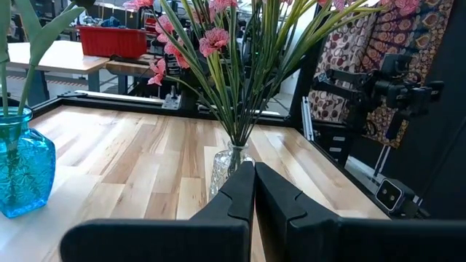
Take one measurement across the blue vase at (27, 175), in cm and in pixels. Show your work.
Real size ≈ 13.3 cm
Opposite edges: (27, 109), (27, 212)
Size in pixels = 212 - 109 = 103 px
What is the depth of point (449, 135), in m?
1.935
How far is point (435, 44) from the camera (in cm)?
205.3
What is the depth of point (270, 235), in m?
0.079
